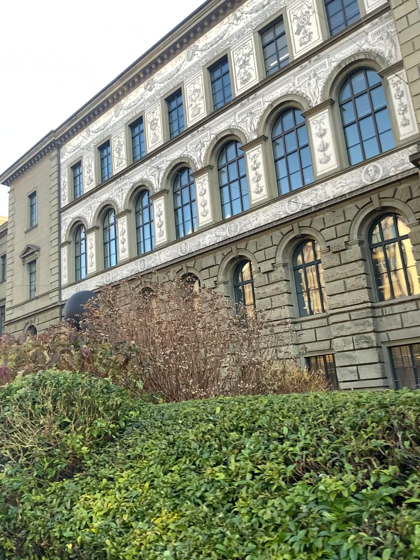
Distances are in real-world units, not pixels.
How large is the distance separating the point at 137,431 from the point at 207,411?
67 centimetres

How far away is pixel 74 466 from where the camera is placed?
4.00 meters

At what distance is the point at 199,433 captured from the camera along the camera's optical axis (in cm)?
374

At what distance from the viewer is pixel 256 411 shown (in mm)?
3867

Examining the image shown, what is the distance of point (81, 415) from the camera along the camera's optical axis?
14.9ft

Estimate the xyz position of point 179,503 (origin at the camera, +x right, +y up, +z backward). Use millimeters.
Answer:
(-189, -1462, -2969)

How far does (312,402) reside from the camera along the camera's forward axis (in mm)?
3744

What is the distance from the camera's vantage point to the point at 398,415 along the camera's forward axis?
304 centimetres

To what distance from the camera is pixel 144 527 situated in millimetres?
2877

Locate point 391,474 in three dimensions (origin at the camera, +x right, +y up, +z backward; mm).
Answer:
(956, -1051, -2438)

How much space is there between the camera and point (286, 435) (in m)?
3.23

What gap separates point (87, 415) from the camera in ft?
15.1

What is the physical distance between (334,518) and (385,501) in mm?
261

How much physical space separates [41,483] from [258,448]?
6.33ft

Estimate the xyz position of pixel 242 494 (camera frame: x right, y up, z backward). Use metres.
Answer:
(0.20, -1.29, -2.72)
